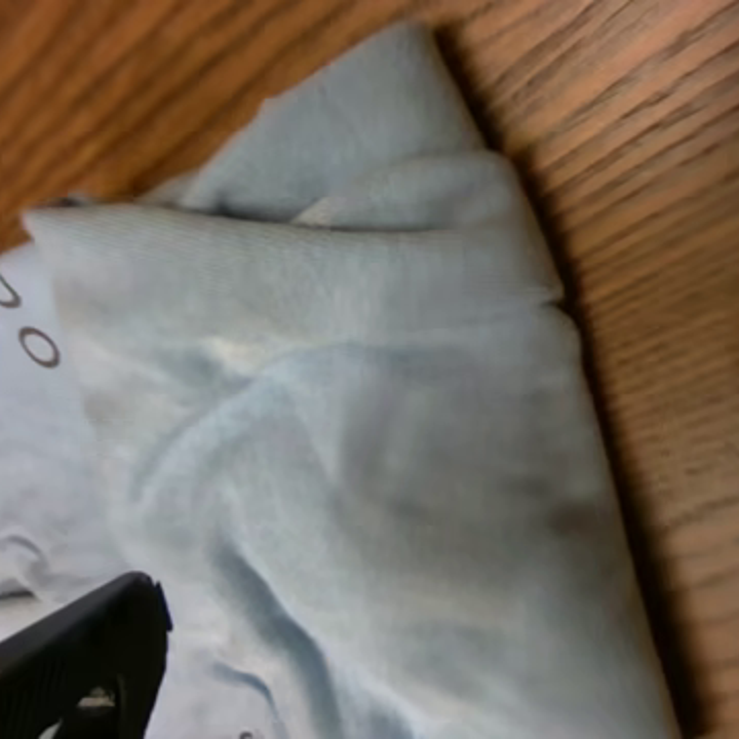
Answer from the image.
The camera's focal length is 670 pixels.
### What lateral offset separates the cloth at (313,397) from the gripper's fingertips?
3.0 centimeters left

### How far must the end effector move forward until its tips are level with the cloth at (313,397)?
5.3 centimeters

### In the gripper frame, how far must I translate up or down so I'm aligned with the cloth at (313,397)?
0.7 centimeters up

